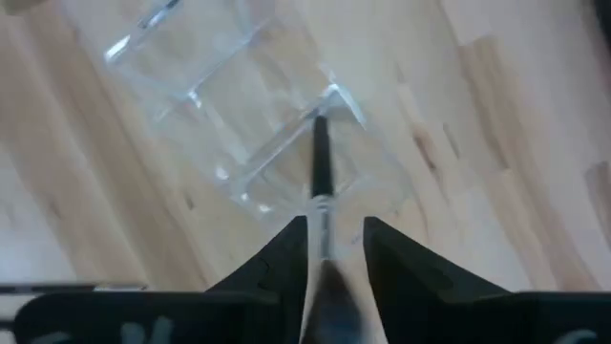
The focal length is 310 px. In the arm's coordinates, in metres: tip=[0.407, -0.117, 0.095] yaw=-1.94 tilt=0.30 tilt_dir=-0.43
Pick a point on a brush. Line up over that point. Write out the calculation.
Brush: pixel (322, 177)
Going straight down, the gripper lands at: (319, 191)
Gap right in the picture ≈ 0.001 m
Gap up in the picture ≈ 0.010 m
Picture right, in the arm's axes = (cos(yaw), sin(yaw)) = (cos(-1.94), sin(-1.94)) = (-0.361, -0.933)
Picture up, in the arm's axes = (-sin(yaw), cos(yaw)) = (0.933, -0.361)
Move = gap right · picture right + gap up · picture up = 0.001 · (-0.361, -0.933) + 0.010 · (0.933, -0.361) = (0.009, -0.005) m
Goal = tip + move = (0.407, -0.117) + (0.009, -0.005) = (0.416, -0.122) m
Length of the move = √(0.009² + (-0.005)²) = 0.010 m
Lined up already (within 0.02 m)? 0.010 < 0.02, so yes
